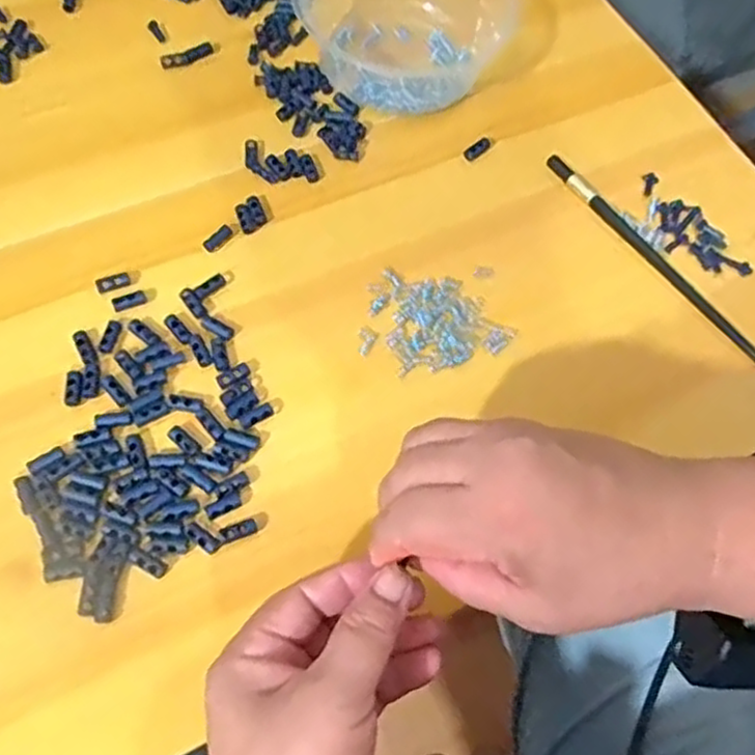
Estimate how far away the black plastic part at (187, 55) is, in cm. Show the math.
Endpoints: (161, 65), (214, 48)
True size ≈ 3.8 cm
Apparent size = √((214 - 161)² + (65 - 48)²) = 56 px
Focal length ≈ 730 px
Depth = focal length · true size / apparent size = 730 · 3.8 / 56 = 49.5 cm
